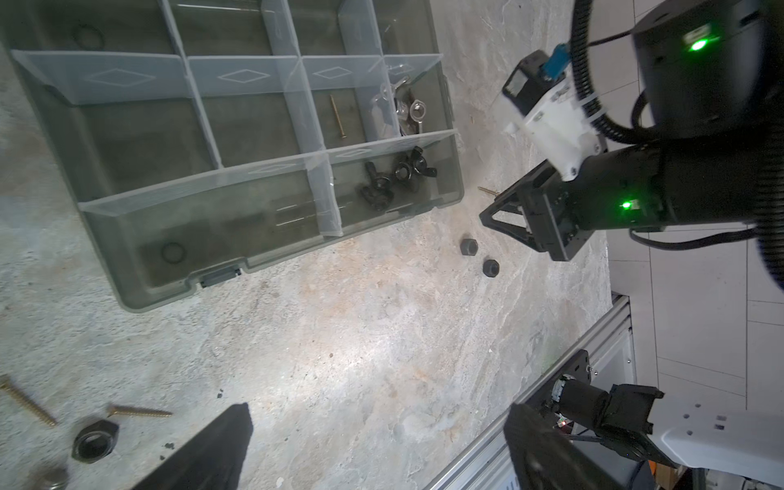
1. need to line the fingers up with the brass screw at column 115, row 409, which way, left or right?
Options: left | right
left
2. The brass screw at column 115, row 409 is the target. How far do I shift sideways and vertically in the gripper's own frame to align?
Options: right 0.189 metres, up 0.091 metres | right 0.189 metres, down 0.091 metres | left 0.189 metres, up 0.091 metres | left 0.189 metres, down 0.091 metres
left 0.189 metres, down 0.091 metres
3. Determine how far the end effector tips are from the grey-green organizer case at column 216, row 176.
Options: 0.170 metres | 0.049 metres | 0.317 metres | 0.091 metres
0.170 metres
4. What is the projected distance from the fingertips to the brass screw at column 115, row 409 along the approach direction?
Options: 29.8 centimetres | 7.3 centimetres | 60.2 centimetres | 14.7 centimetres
7.3 centimetres
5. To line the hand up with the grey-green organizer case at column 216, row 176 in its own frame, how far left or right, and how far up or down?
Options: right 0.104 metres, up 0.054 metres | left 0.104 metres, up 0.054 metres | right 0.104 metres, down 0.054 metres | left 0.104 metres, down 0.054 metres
left 0.104 metres, up 0.054 metres
